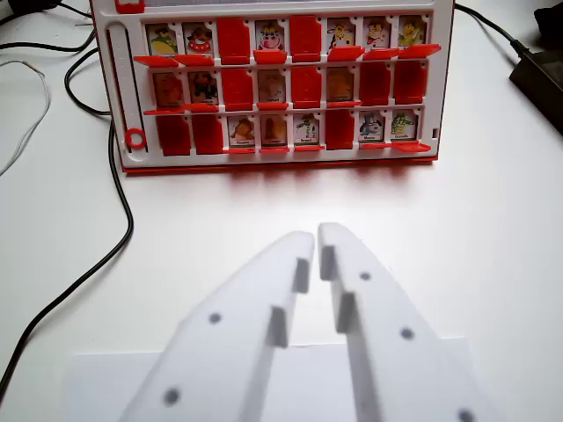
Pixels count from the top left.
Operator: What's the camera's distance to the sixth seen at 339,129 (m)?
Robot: roughly 0.291 metres
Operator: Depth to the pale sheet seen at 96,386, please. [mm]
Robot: roughly 212 millimetres
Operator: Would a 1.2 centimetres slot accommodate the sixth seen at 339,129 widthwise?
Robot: no
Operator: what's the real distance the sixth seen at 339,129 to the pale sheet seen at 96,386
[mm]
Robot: roughly 282 millimetres
